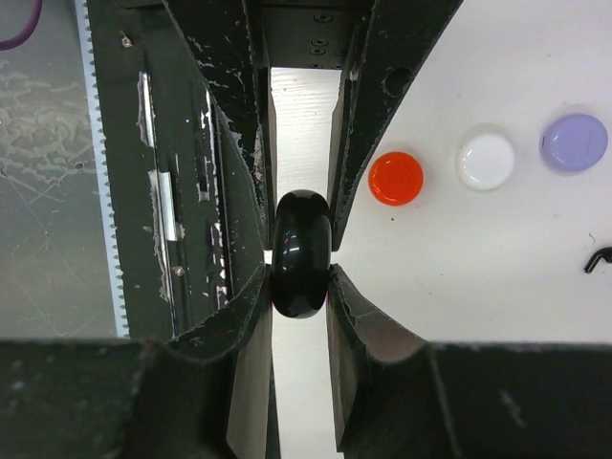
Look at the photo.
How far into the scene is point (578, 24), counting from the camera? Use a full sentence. Looking through the camera, point (578, 24) is about 12.4 inches away.
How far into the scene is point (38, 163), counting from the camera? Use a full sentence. Looking through the camera, point (38, 163) is about 15.2 inches away.
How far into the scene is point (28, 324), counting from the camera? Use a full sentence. Looking through the camera, point (28, 324) is about 16.2 inches away.
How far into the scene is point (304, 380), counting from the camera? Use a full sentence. Looking through the camera, point (304, 380) is about 15.2 inches away.
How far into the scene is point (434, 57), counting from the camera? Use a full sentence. Looking through the camera, point (434, 57) is about 13.1 inches away.
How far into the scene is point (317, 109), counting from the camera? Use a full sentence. Looking through the camera, point (317, 109) is about 13.8 inches away.
